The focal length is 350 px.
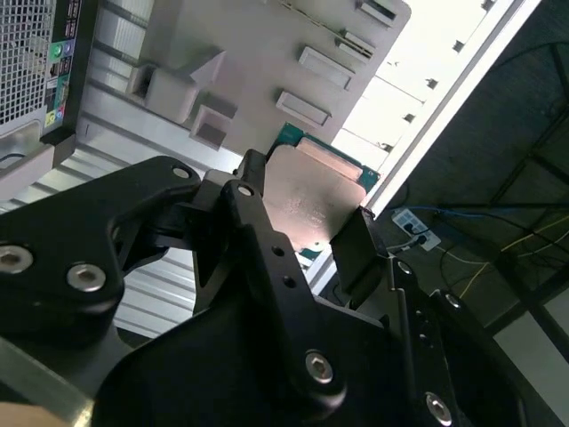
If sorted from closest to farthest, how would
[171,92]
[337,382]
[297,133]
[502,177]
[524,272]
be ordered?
[337,382] < [297,133] < [171,92] < [502,177] < [524,272]

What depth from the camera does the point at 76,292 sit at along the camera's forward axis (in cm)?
5.7

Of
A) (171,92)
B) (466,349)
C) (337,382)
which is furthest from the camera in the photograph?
(171,92)

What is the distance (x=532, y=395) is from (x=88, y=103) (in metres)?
0.44

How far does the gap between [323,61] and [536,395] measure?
316mm

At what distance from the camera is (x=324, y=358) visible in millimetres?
64

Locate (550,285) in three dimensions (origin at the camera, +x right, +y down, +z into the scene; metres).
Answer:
(1.151, 0.316, 1.497)

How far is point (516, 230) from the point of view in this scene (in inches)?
54.63

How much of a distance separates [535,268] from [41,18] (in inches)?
71.15

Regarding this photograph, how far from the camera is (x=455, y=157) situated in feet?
4.11

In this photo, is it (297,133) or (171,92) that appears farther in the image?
(171,92)

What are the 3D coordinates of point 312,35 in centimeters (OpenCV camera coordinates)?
(2.8, -16.9, 33.6)

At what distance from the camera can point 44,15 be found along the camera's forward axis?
280 millimetres

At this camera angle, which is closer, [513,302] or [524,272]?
[524,272]

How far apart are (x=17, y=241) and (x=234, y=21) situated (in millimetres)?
330

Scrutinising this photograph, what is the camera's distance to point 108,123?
39.4 cm

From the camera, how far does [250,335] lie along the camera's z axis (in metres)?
0.07

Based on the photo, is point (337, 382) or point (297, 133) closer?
point (337, 382)

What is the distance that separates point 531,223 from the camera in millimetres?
1375

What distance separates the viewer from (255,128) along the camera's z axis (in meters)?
0.39

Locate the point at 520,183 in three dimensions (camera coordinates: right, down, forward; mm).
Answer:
(872, -103, 1279)

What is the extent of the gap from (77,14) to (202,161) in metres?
0.18

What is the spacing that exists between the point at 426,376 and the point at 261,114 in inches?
13.32
